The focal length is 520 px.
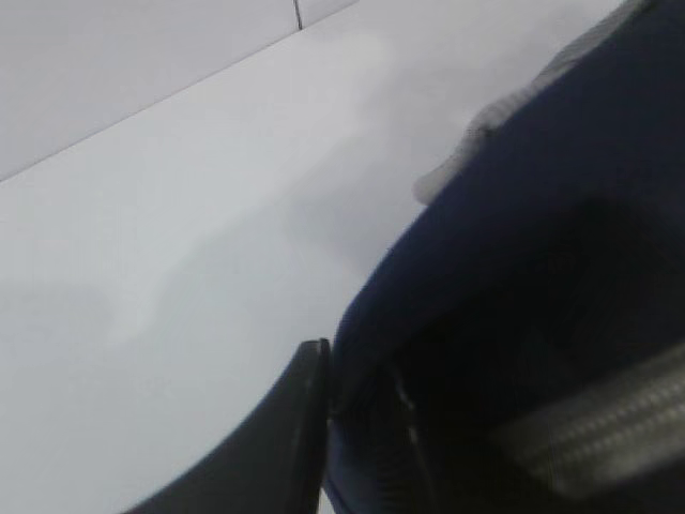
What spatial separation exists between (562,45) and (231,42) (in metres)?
0.279

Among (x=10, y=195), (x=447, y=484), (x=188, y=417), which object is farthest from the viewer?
(x=10, y=195)

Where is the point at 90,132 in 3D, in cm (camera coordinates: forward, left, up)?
(44.5, 21.2, 9.0)

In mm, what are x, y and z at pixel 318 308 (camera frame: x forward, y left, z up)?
(319, 15, -42)

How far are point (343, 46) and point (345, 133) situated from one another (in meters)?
0.114

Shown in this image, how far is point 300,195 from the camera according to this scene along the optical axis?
1.230 ft

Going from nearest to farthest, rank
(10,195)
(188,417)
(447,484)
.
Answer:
(447,484) < (188,417) < (10,195)

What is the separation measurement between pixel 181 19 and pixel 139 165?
12.0 centimetres

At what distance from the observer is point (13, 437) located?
304 mm

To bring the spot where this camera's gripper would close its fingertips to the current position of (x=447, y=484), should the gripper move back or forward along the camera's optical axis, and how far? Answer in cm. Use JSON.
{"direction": "back", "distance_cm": 4.8}

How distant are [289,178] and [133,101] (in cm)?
16.6

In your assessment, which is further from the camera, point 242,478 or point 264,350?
point 264,350

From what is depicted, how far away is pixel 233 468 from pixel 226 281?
0.271 metres

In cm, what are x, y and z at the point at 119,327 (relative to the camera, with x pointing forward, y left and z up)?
(33.5, 14.1, -5.5)

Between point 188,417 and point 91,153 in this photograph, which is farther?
point 91,153

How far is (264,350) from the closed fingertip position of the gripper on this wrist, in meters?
0.197

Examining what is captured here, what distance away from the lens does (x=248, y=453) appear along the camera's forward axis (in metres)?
0.080

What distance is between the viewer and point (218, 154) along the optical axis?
1.359 feet

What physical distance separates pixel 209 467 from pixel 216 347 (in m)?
0.246

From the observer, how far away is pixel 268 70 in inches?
18.64

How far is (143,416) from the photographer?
29.8 cm

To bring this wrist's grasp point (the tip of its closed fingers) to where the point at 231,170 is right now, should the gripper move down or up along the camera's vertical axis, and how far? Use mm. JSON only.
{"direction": "up", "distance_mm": 84}

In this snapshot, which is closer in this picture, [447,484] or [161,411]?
[447,484]

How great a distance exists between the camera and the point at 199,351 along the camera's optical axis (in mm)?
315

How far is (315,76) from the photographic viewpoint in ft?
1.504

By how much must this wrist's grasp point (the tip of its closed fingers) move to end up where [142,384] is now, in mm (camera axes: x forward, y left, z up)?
(188, 119, -53)

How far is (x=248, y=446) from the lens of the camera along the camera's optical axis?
0.271 feet
